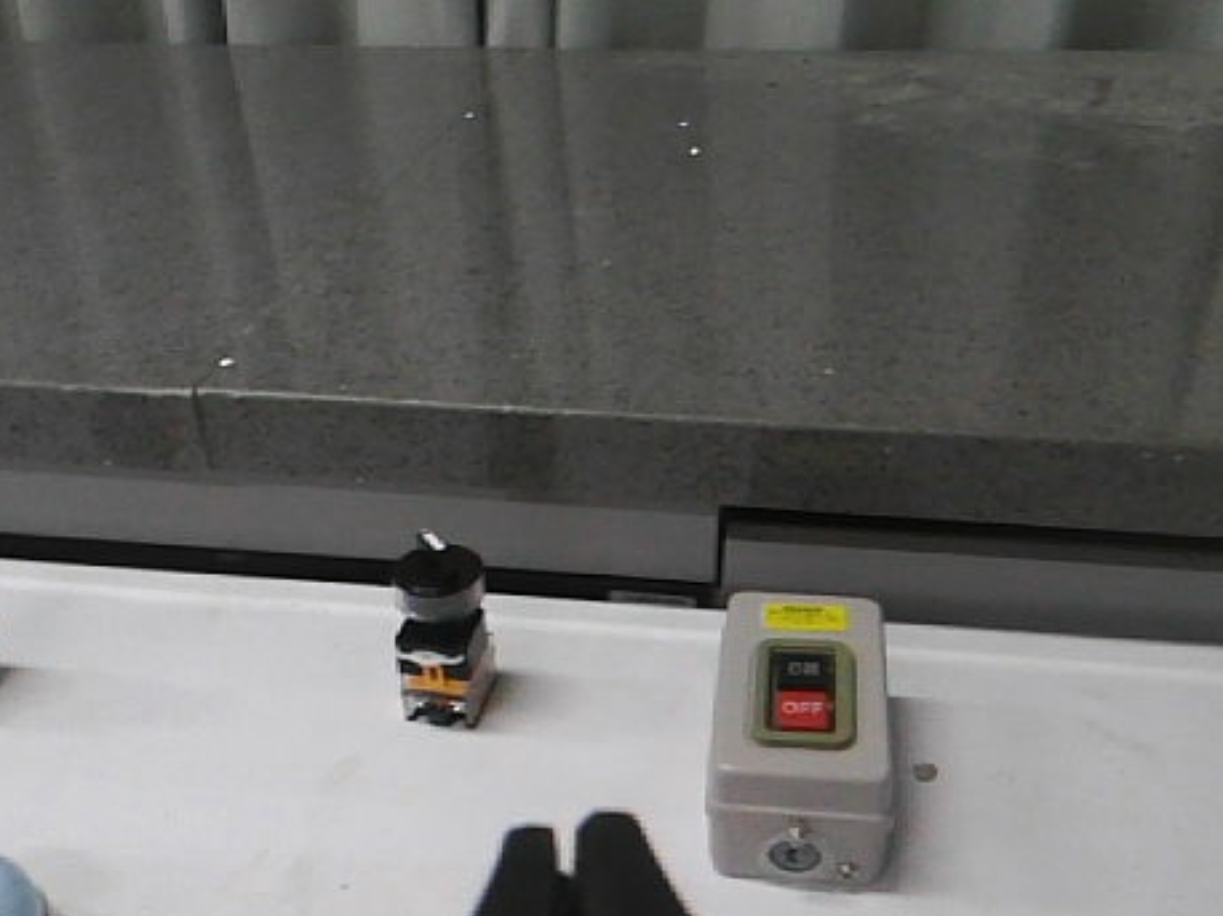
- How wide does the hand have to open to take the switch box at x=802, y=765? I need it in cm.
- About 5.7 cm
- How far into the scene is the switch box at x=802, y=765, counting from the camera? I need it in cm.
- About 41.5 cm
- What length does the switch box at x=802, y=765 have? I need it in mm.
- About 106 mm
